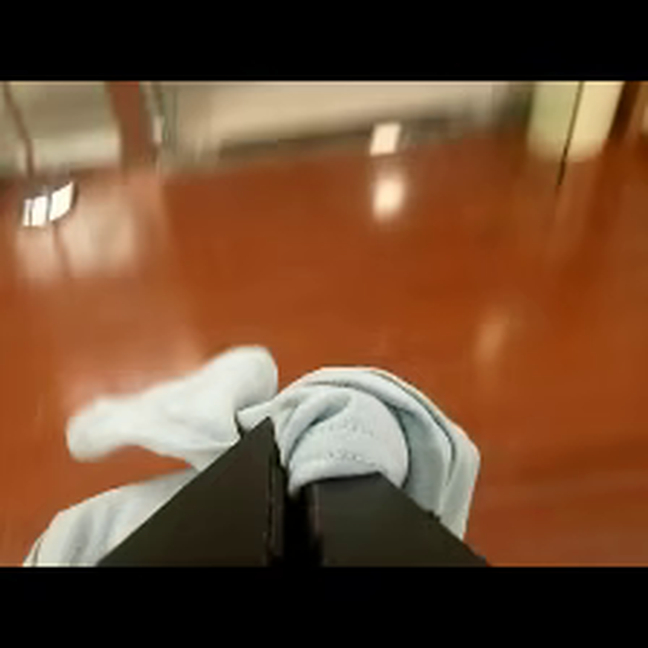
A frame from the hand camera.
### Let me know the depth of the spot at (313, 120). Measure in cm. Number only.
109.1

